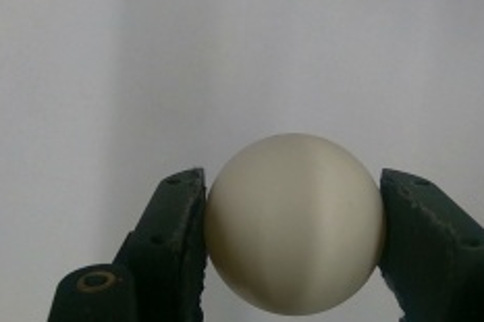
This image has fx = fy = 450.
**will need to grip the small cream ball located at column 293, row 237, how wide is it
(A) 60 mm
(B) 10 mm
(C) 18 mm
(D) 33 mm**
D

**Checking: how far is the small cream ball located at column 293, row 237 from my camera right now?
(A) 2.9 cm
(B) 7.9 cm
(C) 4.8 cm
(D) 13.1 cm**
B

